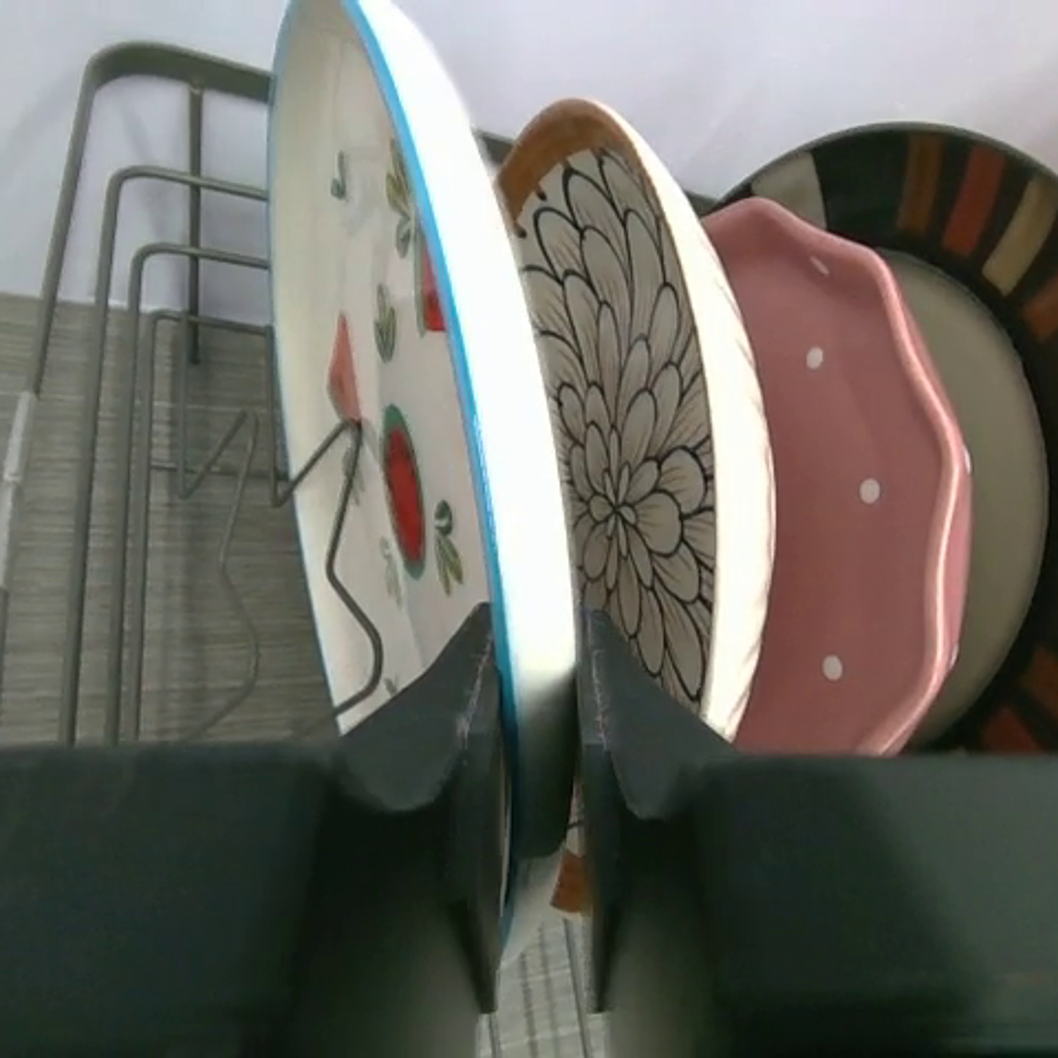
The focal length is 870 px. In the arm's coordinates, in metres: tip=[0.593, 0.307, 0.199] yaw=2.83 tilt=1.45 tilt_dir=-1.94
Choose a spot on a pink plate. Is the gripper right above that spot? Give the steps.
Pink plate: at (862, 430)
Where the gripper would land: (340, 833)
Error right in the picture ≈ 0.076 m
Error up in the picture ≈ 0.063 m
Picture right, in the arm's axes = (cos(yaw), sin(yaw)) = (cos(2.83), sin(2.83)) = (-0.952, 0.307)
Picture up, in the arm's axes = (-sin(yaw), cos(yaw)) = (-0.307, -0.952)
Move = error right * picture right + error up * picture up = 0.076 * (-0.952, 0.307) + 0.063 * (-0.307, -0.952) = (-0.092, -0.037) m
Target = tip + move = (0.593, 0.307) + (-0.092, -0.037) = (0.501, 0.270) m
Distance to move = sqrt((-0.092)^2 + (-0.037)^2) = 0.099 m
Lined up (within 0.02 m)? 0.099 >= 0.02, so no
